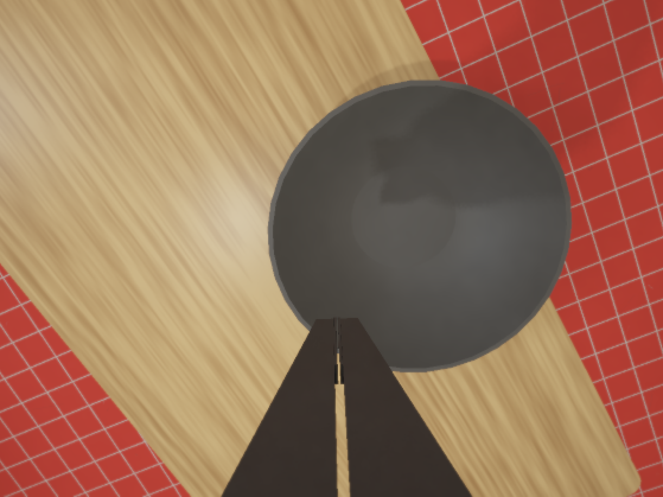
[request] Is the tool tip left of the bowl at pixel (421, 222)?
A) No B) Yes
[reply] B
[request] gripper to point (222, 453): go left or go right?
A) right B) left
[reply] B
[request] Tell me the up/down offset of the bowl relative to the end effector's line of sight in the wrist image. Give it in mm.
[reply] 12 mm up
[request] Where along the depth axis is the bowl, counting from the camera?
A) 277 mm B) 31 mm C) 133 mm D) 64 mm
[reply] A
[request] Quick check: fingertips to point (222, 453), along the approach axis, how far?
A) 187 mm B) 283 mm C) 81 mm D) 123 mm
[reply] D
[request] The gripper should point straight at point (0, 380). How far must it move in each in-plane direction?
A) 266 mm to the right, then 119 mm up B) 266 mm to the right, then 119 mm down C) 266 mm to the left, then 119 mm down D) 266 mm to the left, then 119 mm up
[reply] C
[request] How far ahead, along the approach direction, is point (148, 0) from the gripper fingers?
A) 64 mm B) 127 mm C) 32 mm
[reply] B
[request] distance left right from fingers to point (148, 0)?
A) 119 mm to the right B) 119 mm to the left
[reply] B
